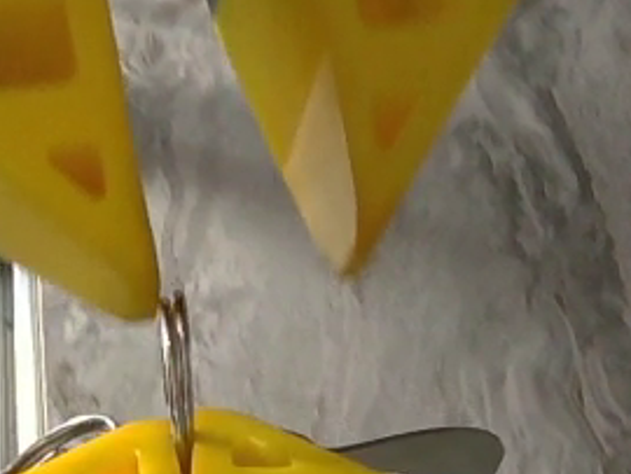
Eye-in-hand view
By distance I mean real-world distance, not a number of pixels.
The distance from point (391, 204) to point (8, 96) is 1.6 inches.
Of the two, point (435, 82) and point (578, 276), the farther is point (578, 276).
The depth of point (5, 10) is 3.5 inches.
